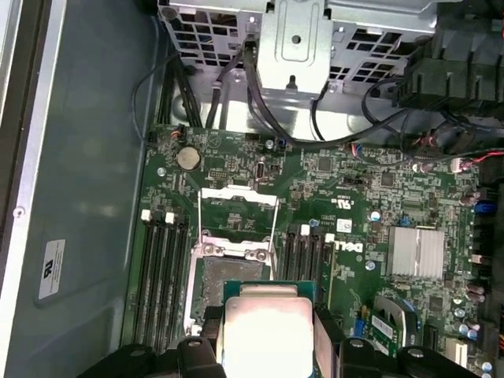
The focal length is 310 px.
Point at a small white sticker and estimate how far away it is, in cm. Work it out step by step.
Location: (55, 248)
Edges: (48, 295), (55, 240)
Span in the image = sqrt((55 - 48)**2 + (295 - 240)**2) = 55 px
Actual span ~ 2.9 cm
Depth = focal length * actual span / span in the image = 310 * 2.9 / 55 = 16.3 cm
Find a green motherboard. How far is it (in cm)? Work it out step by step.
Location: (349, 222)
Edges: (135, 236), (470, 265)
Span in the image = sqrt((470 - 135)**2 + (265 - 236)**2) = 336 px
Actual span ~ 29.9 cm
Depth = focal length * actual span / span in the image = 310 * 29.9 / 336 = 27.6 cm
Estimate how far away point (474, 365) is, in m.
0.268
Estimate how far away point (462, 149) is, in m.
0.283
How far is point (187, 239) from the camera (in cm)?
27.7
